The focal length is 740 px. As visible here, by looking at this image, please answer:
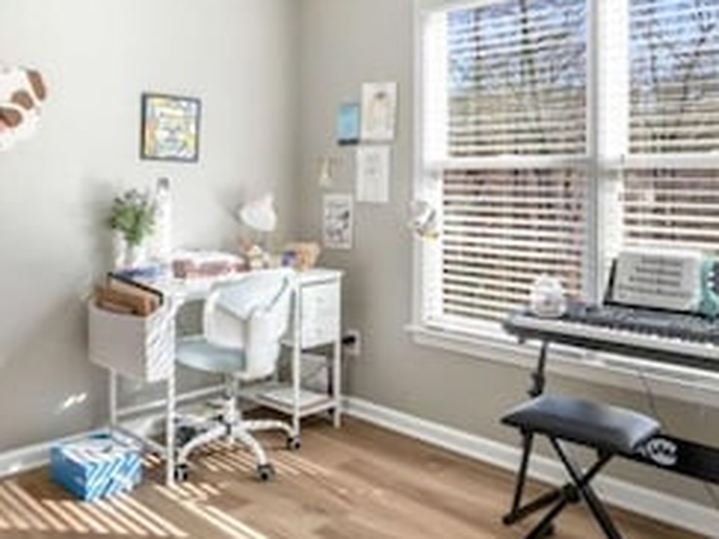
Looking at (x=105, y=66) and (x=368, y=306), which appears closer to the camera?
(x=105, y=66)

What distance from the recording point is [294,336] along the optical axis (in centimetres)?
366

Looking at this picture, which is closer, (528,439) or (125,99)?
(528,439)

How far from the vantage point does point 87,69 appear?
3196mm

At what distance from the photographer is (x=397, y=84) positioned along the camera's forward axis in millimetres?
3659

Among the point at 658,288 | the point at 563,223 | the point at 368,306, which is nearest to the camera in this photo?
the point at 658,288

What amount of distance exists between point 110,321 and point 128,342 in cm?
15

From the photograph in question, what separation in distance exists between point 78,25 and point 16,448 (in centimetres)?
186

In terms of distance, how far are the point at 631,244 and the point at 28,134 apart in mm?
2497

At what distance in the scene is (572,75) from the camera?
3.07m

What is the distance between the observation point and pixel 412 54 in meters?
3.57

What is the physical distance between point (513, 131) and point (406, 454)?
1535mm

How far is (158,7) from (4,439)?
207 cm

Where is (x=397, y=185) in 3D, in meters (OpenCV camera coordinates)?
(0.18, -0.45, 3.72)

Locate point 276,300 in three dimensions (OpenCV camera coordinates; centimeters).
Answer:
(-38, 11, 328)

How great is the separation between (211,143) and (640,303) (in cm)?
216

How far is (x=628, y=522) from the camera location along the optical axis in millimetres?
2978

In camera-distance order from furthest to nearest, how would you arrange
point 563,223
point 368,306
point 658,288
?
point 368,306, point 563,223, point 658,288

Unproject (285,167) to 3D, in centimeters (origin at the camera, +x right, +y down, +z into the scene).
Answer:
(-43, -60, 415)

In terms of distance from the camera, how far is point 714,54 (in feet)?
8.83

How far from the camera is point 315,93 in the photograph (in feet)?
13.3

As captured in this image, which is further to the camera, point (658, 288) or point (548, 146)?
point (548, 146)

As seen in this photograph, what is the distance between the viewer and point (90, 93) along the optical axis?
10.6 feet
